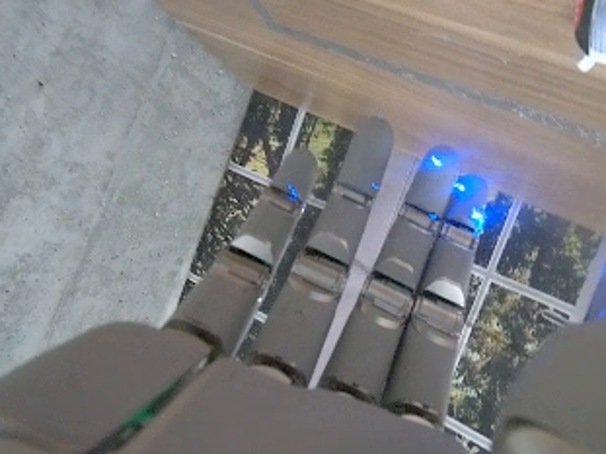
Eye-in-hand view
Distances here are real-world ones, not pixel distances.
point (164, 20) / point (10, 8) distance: 17.9 centimetres.
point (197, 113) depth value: 75.5 centimetres.
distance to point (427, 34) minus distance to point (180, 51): -36.7 centimetres.
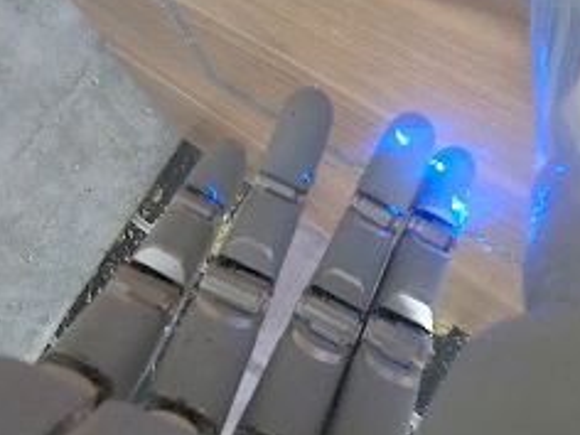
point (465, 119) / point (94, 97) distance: 53.2 centimetres.
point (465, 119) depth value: 27.4 centimetres.
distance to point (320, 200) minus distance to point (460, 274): 12.0 centimetres.
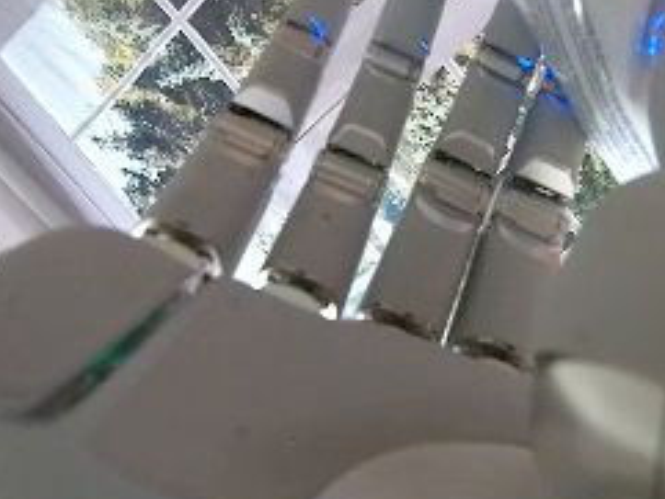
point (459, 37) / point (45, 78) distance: 47.2 centimetres.
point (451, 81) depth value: 61.6 centimetres.
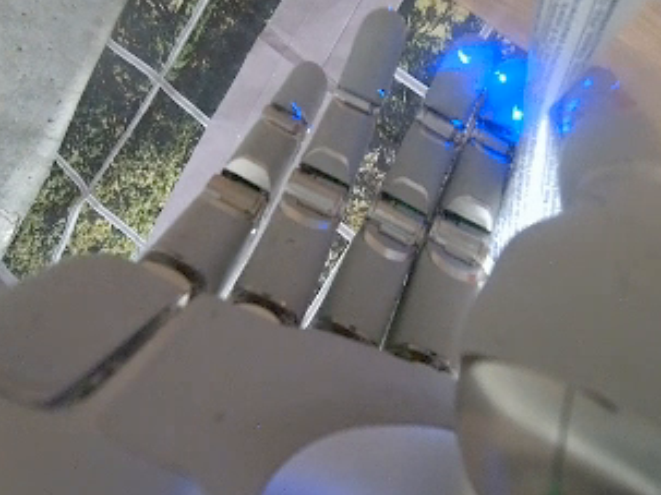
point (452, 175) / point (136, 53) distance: 76.6 centimetres.
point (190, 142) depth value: 72.2 centimetres.
